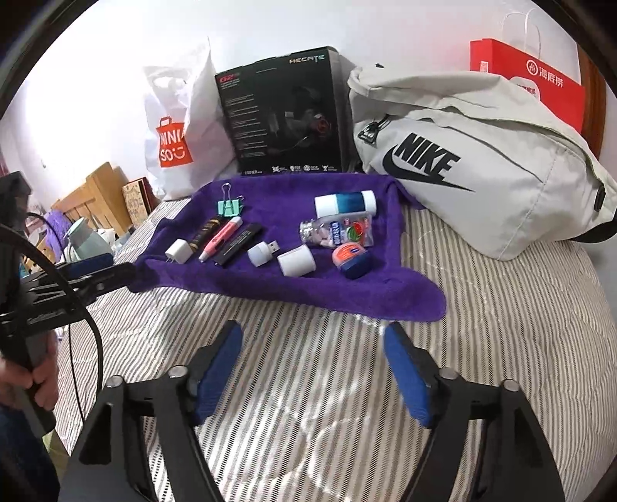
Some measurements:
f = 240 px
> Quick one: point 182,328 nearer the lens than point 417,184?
Yes.
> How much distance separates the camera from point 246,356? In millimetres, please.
About 202 millimetres.
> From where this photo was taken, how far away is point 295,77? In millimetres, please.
About 291 millimetres.
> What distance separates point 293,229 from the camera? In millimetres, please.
About 310 millimetres.
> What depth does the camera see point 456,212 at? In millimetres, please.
About 242 millimetres.
